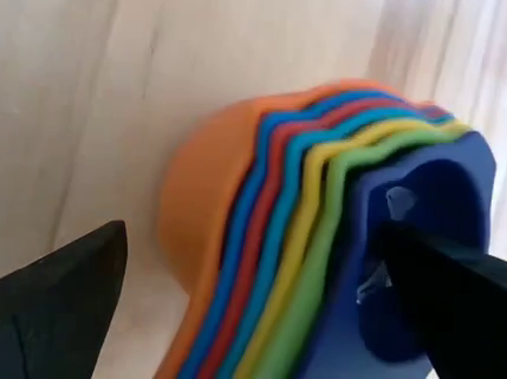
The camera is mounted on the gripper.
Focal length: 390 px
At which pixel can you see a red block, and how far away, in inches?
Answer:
I can't spot any red block.
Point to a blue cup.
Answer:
[437, 200]
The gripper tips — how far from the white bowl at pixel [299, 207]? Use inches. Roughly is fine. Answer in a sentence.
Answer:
The camera can't see the white bowl from here.
